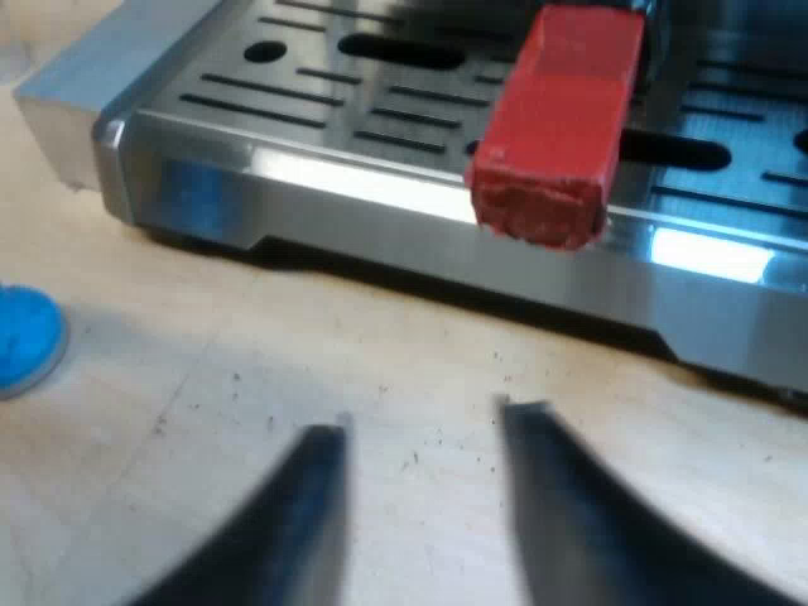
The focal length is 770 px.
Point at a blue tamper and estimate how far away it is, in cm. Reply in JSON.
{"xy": [19, 341], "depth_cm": 29.3}
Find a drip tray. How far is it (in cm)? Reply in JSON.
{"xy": [379, 190], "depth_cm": 27.6}
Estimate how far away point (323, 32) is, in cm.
34.2
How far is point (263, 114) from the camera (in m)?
0.307
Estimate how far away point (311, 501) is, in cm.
10.0
